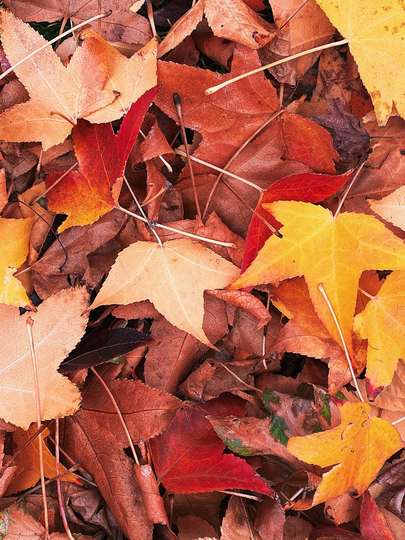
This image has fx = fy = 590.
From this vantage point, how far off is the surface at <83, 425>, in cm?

roughly 37.8 cm

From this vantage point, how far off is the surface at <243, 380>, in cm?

roughly 39.1 cm

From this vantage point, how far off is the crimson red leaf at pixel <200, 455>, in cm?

roughly 37.0 cm

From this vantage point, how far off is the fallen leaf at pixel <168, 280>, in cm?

roughly 34.7 cm

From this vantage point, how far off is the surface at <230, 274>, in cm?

roughly 34.8 cm

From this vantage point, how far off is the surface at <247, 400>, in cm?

roughly 38.7 cm

